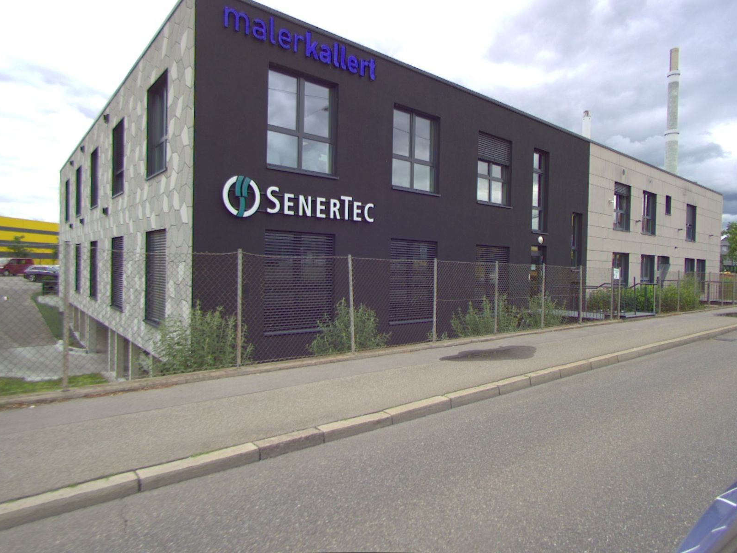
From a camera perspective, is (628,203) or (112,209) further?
(628,203)

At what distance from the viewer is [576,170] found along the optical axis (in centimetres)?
1996

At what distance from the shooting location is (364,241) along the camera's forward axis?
12719mm

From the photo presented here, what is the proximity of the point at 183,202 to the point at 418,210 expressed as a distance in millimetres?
6840

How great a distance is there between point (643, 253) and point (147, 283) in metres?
24.2

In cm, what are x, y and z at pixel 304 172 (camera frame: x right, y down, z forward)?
(-160, -249, 1134)

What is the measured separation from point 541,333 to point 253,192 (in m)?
7.34

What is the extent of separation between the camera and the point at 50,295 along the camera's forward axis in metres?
31.1

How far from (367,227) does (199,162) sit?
4.77 m

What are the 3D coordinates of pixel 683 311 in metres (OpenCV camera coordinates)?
(11.88, 1.28, 17.38)

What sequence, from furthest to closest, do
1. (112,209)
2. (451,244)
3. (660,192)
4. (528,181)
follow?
(660,192)
(528,181)
(112,209)
(451,244)

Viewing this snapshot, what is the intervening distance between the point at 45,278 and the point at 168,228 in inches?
1124

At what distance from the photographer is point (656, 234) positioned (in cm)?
2601

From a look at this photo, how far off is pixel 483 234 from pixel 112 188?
13506 millimetres

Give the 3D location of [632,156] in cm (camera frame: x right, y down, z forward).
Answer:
(1361, -596, 2367)

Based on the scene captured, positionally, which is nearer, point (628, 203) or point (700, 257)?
point (628, 203)

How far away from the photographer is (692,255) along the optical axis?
30180mm

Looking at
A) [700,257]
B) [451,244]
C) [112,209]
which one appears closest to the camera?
[451,244]

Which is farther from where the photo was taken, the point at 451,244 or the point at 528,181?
the point at 528,181

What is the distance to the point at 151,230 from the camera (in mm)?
12784

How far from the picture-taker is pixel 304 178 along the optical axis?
37.3ft

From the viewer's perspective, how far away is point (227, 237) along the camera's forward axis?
33.4 ft

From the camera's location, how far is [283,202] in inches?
433
